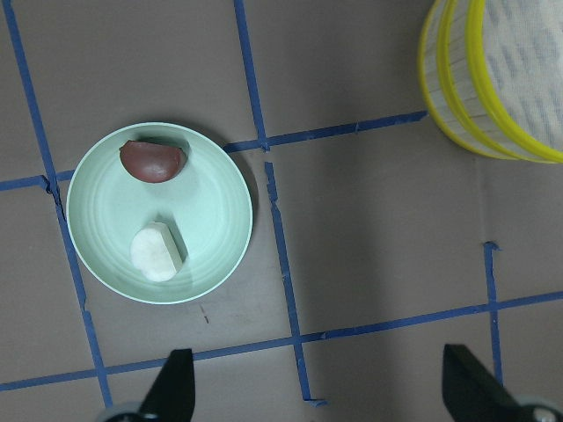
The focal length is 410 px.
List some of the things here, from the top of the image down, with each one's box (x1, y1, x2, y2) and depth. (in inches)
- yellow white mesh basket: [419, 0, 563, 163]; 14.1 in
- light green plate: [67, 123, 252, 304]; 18.2 in
- dark red toy food: [120, 141, 186, 183]; 16.2 in

